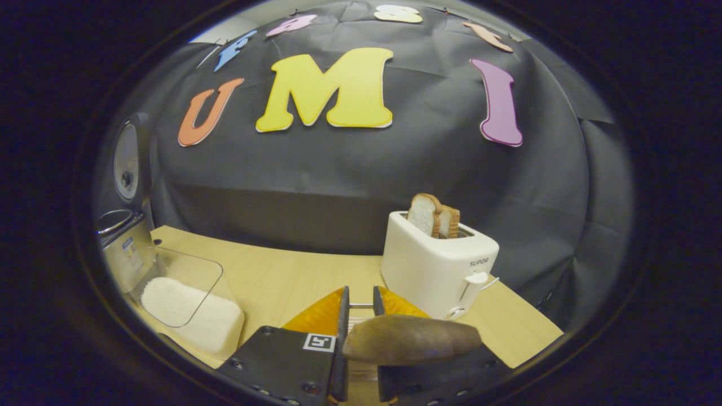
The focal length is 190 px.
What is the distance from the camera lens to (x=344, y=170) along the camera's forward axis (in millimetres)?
378

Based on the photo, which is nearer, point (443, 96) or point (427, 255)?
point (427, 255)

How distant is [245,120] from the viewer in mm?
372

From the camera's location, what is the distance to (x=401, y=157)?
1.155 ft

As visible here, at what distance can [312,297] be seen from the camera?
0.30 meters

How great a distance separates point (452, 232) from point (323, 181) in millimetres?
281

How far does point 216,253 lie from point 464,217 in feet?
2.19

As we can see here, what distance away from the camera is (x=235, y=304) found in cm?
21.2

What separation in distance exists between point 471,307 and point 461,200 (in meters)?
0.27

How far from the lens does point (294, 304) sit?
0.903ft

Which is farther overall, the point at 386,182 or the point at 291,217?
the point at 291,217

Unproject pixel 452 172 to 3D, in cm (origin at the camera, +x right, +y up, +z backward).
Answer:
(20.7, 11.5, -35.3)

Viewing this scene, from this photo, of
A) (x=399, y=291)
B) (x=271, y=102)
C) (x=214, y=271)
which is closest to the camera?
(x=399, y=291)

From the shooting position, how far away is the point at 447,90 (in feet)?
0.92

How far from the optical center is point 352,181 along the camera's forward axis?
0.38m

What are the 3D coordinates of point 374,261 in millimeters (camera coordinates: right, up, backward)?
(43, -119, -450)

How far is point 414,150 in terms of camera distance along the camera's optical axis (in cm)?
34.2

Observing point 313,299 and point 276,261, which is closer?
point 313,299

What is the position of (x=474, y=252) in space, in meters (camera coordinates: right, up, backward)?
(0.139, -0.044, -0.184)

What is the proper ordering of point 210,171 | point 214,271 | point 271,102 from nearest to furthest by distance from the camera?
point 214,271 < point 271,102 < point 210,171

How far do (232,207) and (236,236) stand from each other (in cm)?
11.0

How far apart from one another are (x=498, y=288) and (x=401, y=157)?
1.338 ft

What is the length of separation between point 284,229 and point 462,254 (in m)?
0.41
